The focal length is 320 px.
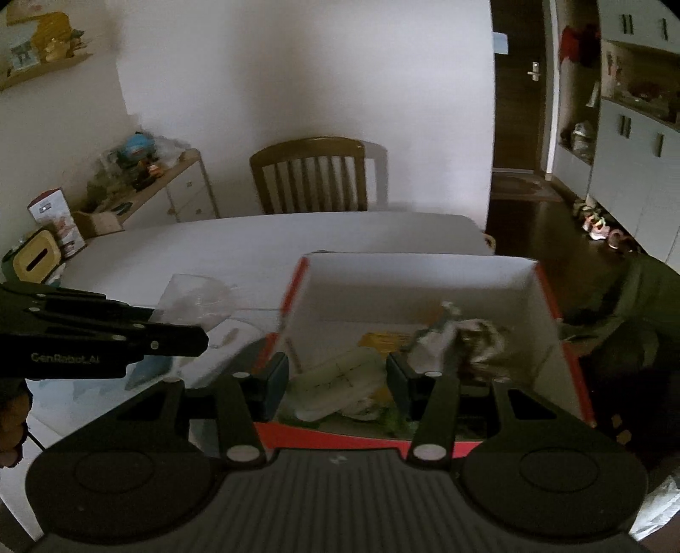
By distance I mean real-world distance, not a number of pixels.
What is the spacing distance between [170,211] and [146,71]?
714 mm

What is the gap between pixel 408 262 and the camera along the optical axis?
35.4 centimetres

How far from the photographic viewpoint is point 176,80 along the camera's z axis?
1041 mm

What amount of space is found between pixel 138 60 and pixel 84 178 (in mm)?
622

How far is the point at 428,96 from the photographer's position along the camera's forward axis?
40.87 inches

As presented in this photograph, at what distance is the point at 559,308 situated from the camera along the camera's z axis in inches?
52.51

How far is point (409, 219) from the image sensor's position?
618 millimetres

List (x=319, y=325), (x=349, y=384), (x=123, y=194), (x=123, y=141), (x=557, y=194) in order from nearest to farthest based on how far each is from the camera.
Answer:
(x=349, y=384) → (x=319, y=325) → (x=123, y=194) → (x=123, y=141) → (x=557, y=194)

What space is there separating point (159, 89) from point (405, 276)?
1.411 m

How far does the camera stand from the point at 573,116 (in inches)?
74.60

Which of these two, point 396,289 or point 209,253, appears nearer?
point 396,289

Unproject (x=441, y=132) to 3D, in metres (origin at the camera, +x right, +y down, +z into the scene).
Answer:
(0.421, -0.610, 1.128)

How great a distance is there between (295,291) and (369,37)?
3.598 ft

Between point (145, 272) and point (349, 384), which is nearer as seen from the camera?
point (349, 384)

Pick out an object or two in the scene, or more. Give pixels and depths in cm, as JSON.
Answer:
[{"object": "wooden chair", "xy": [310, 174], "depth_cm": 123.1}, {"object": "pale flat packet", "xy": [340, 378], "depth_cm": 13.1}, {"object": "box", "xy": [293, 289], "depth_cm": 33.5}]

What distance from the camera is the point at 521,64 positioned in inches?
75.30

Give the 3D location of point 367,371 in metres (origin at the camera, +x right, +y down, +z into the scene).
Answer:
(0.013, 0.037, 0.133)

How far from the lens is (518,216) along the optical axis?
2000 millimetres
